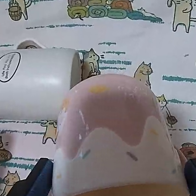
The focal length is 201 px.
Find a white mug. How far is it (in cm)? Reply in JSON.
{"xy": [21, 85], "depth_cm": 16.6}
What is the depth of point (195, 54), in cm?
22.9
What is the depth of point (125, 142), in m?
0.097
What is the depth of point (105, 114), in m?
0.110
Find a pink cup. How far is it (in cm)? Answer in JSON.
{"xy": [116, 147], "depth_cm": 9.5}
